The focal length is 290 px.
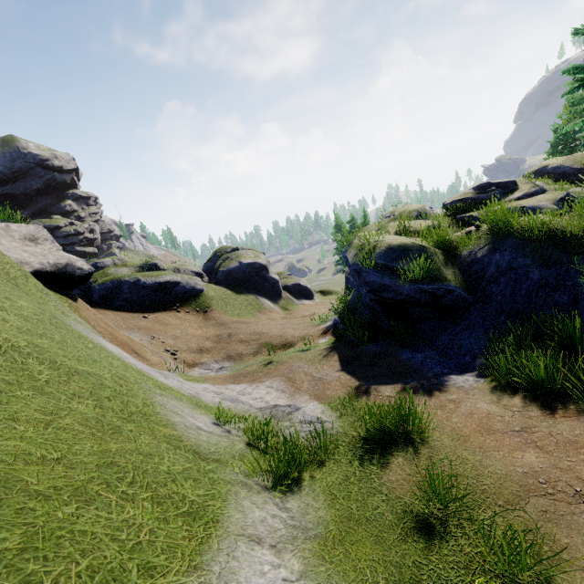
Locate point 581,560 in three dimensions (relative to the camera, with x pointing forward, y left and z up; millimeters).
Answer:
(3150, -3126, -2899)

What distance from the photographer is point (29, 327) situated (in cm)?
474

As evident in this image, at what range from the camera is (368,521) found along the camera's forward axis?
404 cm

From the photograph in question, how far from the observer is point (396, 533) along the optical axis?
3.82 metres

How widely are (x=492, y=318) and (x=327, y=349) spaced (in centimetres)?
500

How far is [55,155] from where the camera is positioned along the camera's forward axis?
172ft

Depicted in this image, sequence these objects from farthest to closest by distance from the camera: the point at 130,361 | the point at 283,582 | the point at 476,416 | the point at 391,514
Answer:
the point at 130,361 → the point at 476,416 → the point at 391,514 → the point at 283,582

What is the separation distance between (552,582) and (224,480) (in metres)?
3.81

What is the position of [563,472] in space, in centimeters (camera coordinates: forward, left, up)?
(404, -376, -249)

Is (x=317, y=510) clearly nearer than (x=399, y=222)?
Yes

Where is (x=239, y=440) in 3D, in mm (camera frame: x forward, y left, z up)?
(5742, 1032, -2916)

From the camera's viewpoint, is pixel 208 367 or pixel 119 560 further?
pixel 208 367

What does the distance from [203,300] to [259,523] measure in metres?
17.7

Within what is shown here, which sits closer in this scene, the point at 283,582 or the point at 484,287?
the point at 283,582

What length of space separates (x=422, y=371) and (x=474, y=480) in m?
3.18

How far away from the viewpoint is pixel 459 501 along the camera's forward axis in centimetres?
402

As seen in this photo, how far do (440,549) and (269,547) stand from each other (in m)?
2.11

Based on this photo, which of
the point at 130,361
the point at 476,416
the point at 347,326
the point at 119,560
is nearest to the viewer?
the point at 119,560

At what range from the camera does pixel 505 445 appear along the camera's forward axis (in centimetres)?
469

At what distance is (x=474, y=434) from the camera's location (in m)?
5.02

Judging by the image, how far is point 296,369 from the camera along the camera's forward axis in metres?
9.30

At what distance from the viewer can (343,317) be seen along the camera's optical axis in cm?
1246

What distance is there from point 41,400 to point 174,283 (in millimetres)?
17168
